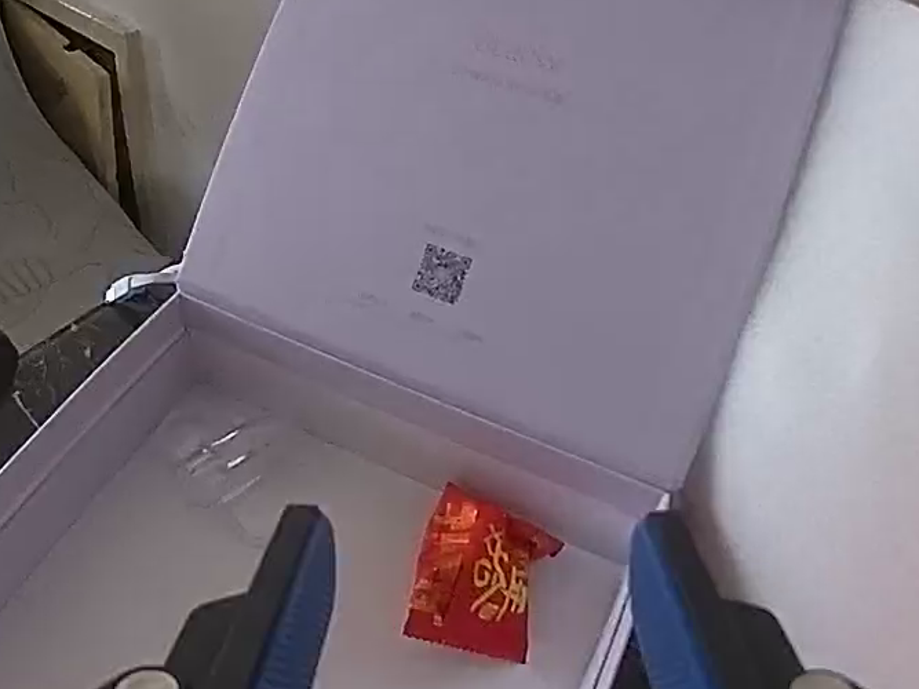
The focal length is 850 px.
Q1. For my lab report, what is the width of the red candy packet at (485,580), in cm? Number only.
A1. 4

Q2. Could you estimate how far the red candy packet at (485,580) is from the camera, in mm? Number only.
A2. 296

